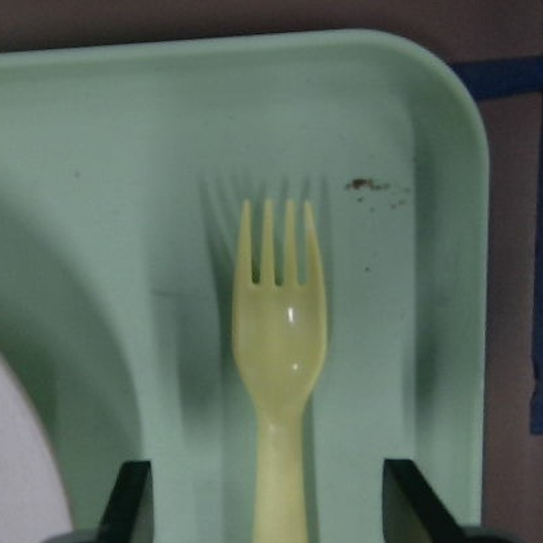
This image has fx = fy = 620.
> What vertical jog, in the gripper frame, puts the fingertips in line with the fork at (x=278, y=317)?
Move 46 mm up.
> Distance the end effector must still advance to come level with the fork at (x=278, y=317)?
Around 6 mm to go.
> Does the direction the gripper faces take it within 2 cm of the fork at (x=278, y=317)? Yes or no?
no
